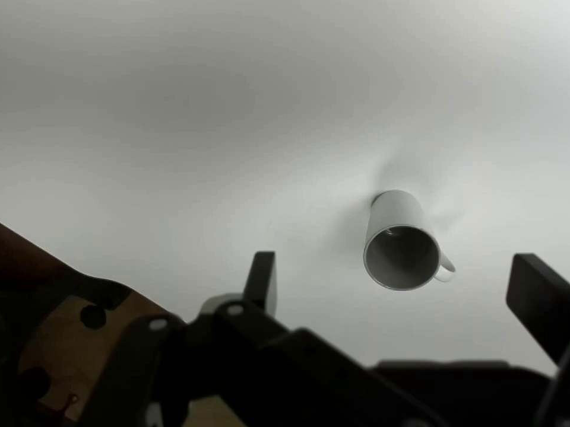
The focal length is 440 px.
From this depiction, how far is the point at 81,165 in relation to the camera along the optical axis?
0.636 m

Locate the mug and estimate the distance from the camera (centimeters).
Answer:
[396, 210], 49.4 centimeters

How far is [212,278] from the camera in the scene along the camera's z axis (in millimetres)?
675

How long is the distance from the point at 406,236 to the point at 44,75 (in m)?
0.515

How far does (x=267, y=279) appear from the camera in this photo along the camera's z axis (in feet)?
0.440

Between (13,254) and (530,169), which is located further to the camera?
(13,254)

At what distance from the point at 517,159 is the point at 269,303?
1.612 feet

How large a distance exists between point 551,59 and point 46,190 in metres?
0.689

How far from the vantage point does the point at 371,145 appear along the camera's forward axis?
1.788 ft

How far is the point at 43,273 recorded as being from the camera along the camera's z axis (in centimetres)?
134.6

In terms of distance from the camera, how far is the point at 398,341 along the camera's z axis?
664 mm

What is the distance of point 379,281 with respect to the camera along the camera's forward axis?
1.536 feet

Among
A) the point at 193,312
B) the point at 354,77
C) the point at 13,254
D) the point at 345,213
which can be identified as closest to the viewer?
the point at 354,77

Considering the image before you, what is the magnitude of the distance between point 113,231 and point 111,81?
0.222 meters

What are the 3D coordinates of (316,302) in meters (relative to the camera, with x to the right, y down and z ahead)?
(0.048, 0.135, 0.660)

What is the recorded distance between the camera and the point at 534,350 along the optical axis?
628 mm

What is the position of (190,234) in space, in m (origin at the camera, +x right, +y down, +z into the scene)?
(-0.137, 0.031, 0.650)

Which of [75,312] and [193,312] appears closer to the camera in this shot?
[193,312]
